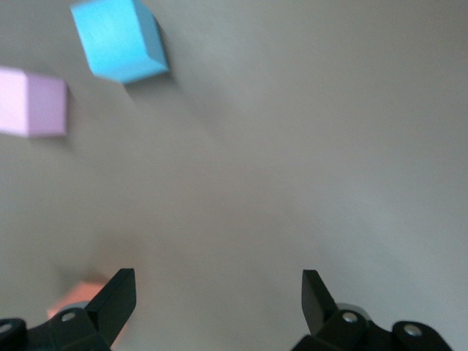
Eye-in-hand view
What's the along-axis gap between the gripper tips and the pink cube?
13.7 cm
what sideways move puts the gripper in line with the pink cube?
20.2 cm left
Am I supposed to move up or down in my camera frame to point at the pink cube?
up
